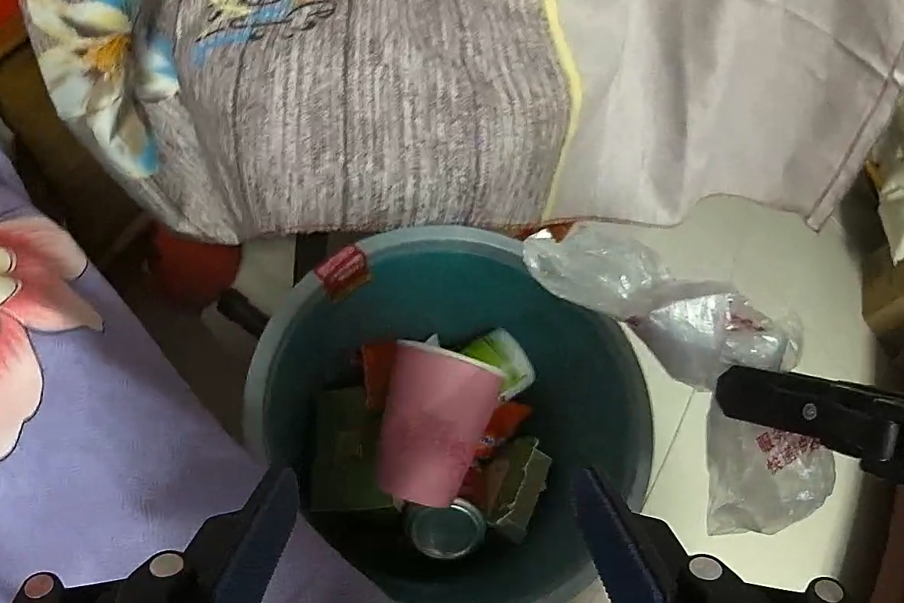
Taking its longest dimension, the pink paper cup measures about 10 cm.
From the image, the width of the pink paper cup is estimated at 6 cm.
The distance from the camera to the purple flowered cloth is 14 cm.
